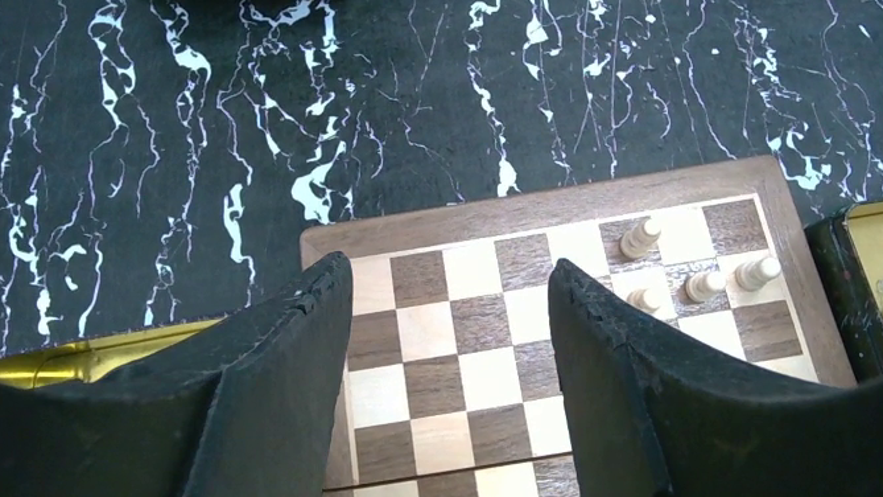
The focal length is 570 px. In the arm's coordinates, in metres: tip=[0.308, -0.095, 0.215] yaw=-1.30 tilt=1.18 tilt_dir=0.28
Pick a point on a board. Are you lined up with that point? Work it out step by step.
Board: pixel (449, 410)
Going straight down, the gripper lands at: (465, 329)
Gap right in the image ≈ -0.009 m
Gap up in the image ≈ -0.043 m
Image right, in the arm's axes = (cos(yaw), sin(yaw)) = (cos(-1.30), sin(-1.30)) = (0.267, -0.964)
Image up, in the arm's axes = (-sin(yaw), cos(yaw)) = (0.964, 0.267)
Move = gap right * image right + gap up * image up = -0.009 * (0.267, -0.964) + (-0.043) * (0.964, 0.267) = (-0.044, -0.003) m
Target = tip + move = (0.308, -0.095) + (-0.044, -0.003) = (0.264, -0.098) m
Distance to move = sqrt((-0.044)^2 + (-0.003)^2) = 0.044 m
Lined up (within 0.02 m)? 0.044 >= 0.02, so no
